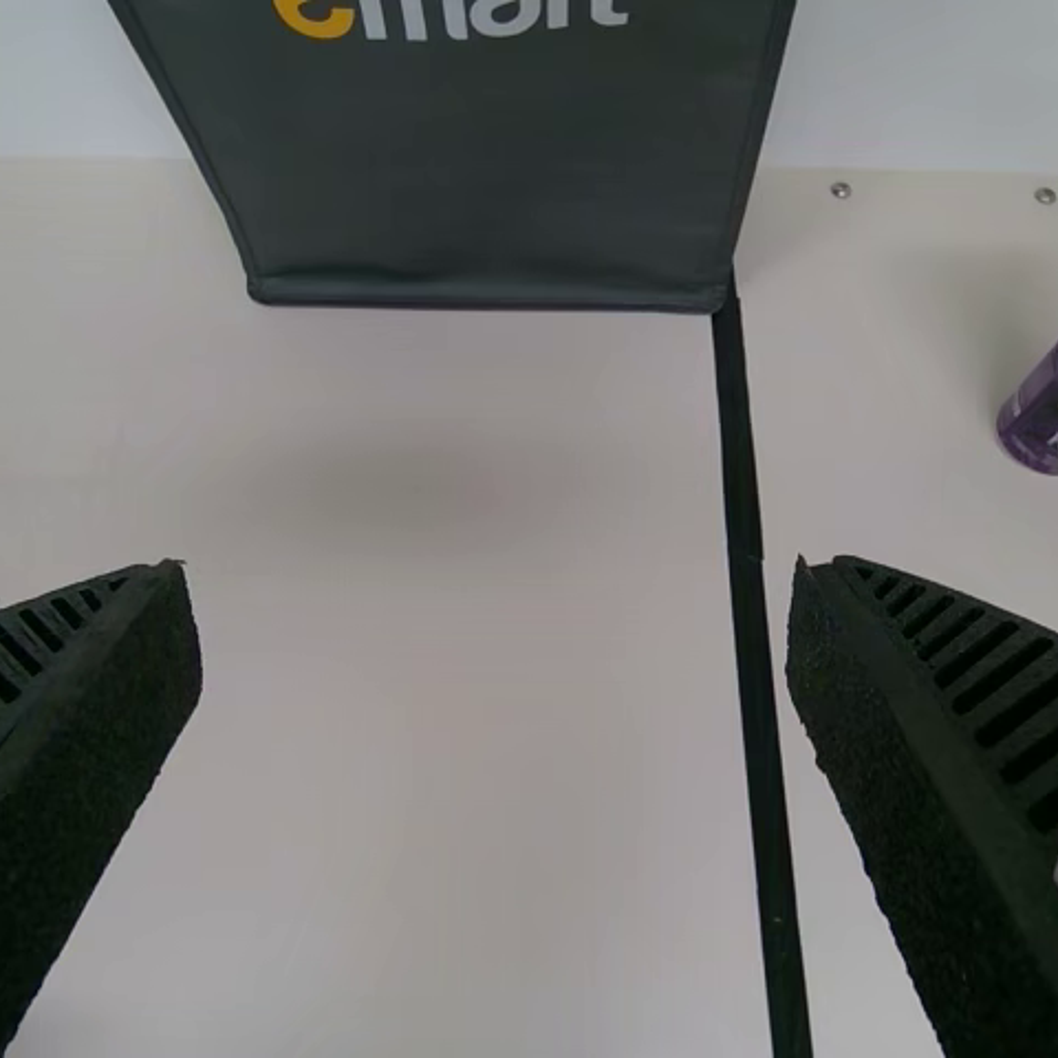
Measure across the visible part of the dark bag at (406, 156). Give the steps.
Actual size ≈ 28.9 cm
Opposite edges: (195, 156), (757, 156)
Apparent size = 757 − 195 = 562 px
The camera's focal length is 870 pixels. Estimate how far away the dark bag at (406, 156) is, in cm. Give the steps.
Distance = focal length × actual size ÷ apparent size = 870 × 28.9 ÷ 562 = 44.7 cm
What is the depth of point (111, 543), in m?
0.468
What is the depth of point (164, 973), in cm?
38.0
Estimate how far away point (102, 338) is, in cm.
52.4
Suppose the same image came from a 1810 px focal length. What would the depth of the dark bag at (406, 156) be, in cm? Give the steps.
Distance = focal length × actual size ÷ apparent size = 1810 × 28.9 ÷ 562 = 93.1 cm
